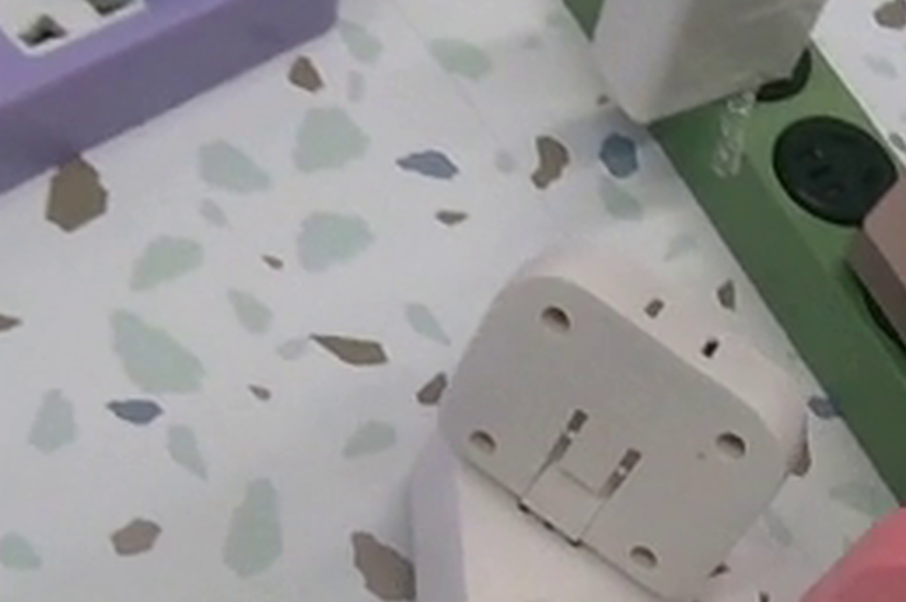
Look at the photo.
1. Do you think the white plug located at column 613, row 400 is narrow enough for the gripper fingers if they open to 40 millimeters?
No
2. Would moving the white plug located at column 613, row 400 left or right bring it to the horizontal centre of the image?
Left
